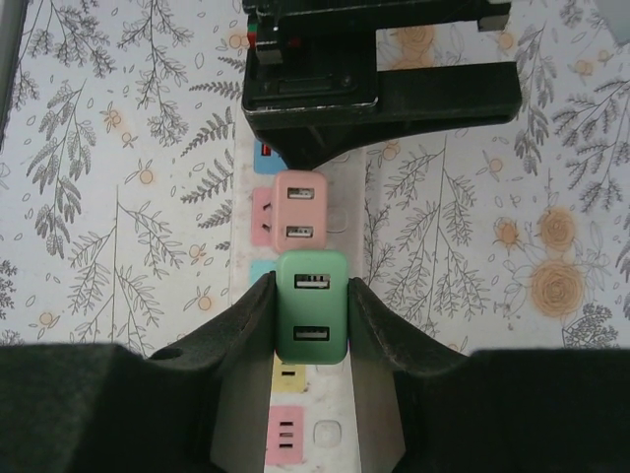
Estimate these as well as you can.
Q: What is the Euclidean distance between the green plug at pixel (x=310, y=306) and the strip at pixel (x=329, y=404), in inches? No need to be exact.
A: 5 inches.
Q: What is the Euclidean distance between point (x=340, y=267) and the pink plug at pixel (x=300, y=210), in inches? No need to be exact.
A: 2 inches.
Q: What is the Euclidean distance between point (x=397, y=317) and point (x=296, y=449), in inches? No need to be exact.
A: 6 inches.
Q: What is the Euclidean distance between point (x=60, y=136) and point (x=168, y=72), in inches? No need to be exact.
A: 3 inches.
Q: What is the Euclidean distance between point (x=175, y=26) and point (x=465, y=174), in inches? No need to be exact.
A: 9 inches.
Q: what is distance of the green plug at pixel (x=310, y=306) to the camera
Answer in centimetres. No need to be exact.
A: 13 centimetres.
